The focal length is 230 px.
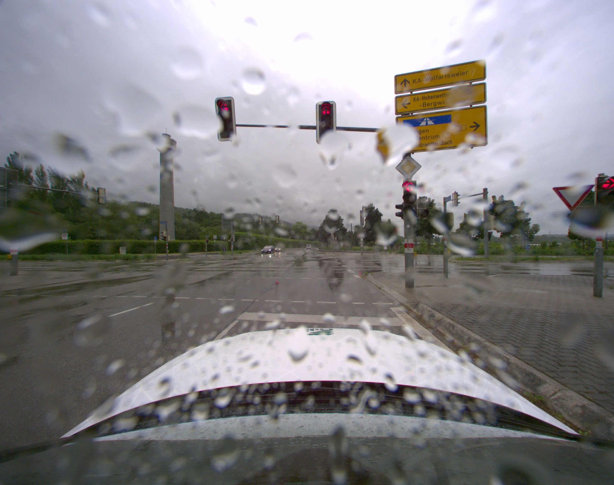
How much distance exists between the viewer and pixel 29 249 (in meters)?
39.2

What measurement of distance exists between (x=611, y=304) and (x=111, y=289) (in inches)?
565

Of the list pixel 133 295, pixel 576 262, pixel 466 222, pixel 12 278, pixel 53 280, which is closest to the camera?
pixel 133 295

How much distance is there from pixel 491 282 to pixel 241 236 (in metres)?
46.1

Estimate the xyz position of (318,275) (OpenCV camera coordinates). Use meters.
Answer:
(0.34, 1.59, 10.91)

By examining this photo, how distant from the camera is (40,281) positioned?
1071cm

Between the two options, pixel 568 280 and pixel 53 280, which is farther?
pixel 53 280

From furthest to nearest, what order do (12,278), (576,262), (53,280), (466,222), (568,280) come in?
(466,222)
(576,262)
(12,278)
(53,280)
(568,280)

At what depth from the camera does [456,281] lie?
8800mm

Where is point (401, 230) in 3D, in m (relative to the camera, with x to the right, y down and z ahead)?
(3.02, -0.36, 7.71)

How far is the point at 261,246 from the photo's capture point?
5708 centimetres

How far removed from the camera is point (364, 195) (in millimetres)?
8112

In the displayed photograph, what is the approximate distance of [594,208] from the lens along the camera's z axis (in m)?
31.6

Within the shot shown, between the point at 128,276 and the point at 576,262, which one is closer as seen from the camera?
the point at 128,276

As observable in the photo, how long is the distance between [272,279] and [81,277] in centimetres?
1052

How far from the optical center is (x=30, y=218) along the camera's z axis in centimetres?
7444

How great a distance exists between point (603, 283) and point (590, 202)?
38197mm

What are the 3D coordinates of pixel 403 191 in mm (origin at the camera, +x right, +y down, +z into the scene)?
(3011, -1593, 7497)

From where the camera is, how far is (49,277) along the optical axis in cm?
1189

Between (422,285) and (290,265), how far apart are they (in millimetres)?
9617

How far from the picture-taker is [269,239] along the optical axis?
64.8 meters

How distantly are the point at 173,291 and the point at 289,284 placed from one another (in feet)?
12.7

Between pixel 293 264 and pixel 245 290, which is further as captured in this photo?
pixel 293 264
